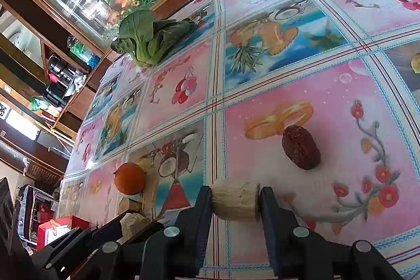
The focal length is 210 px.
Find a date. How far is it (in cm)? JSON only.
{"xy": [302, 146], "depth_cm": 11.7}
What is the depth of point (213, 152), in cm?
16.8
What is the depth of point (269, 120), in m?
0.153
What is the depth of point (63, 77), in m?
1.268
